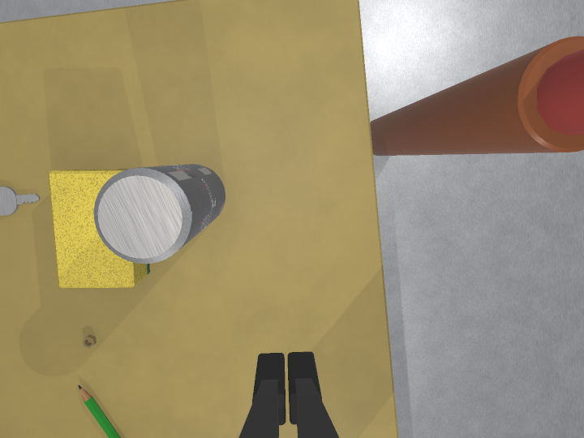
To center the gripper on the pencil, go left or right? Answer in a sentence.
The answer is left.
Tell me which is closer to the gripper: the can or the sponge. Tell me briefly.
The can.
Figure out whether the nut lies left or right of the hand. Tell me briefly.
My answer: left.
